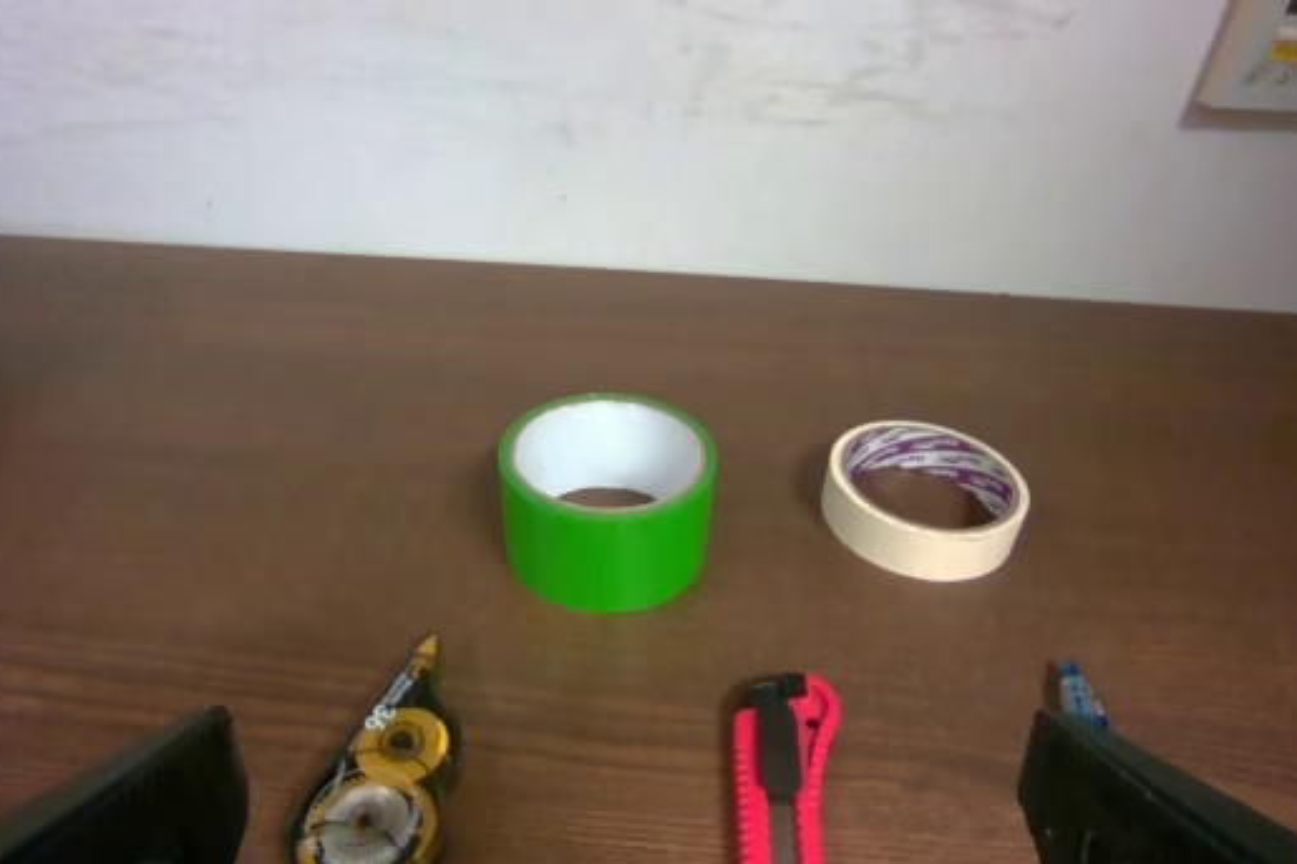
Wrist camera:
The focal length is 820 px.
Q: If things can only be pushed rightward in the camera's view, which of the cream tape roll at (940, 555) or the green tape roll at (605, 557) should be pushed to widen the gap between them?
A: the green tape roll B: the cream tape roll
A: B
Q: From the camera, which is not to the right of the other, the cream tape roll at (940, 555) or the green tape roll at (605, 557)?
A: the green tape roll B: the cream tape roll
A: A
